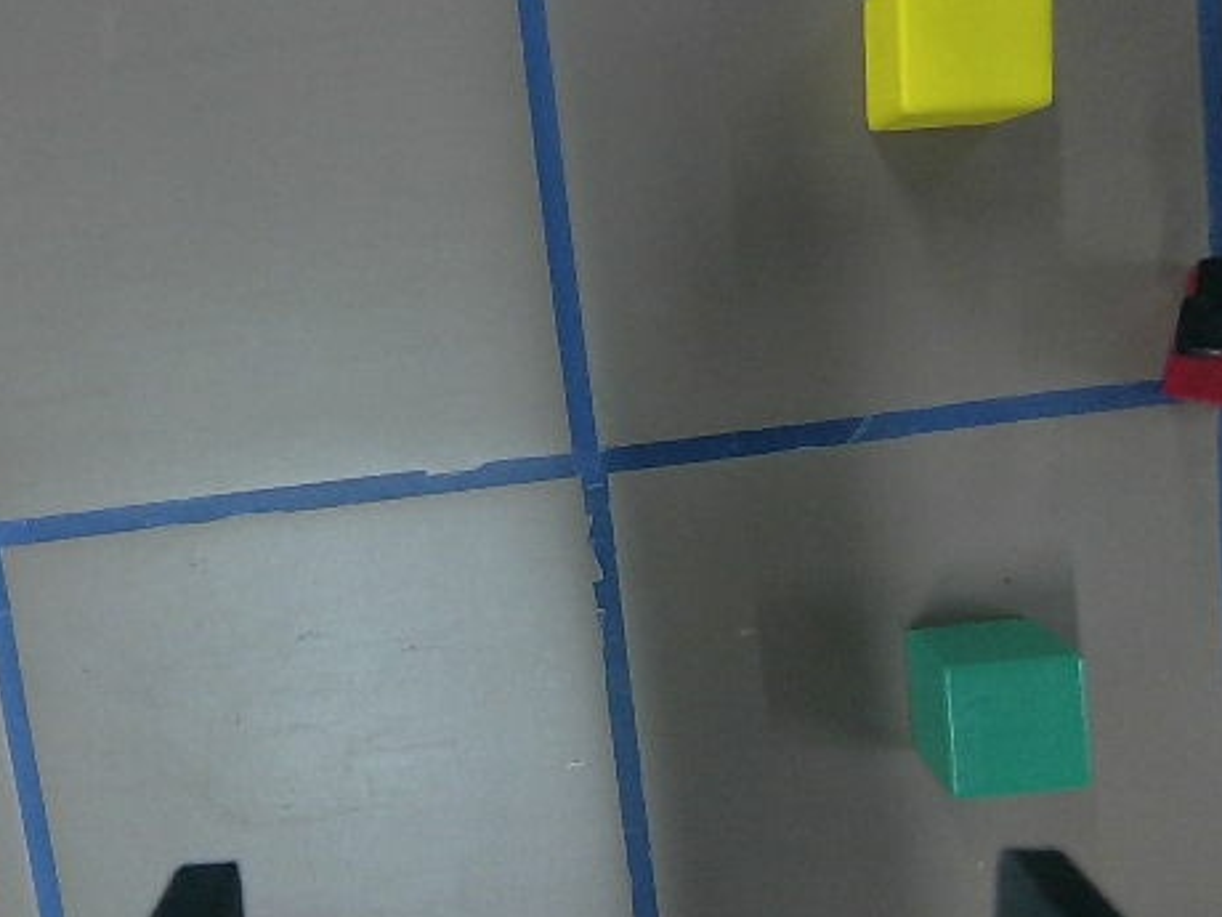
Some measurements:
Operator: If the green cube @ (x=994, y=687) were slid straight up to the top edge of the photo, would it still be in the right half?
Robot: yes
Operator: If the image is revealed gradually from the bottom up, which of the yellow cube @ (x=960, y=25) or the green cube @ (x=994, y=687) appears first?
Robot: the green cube
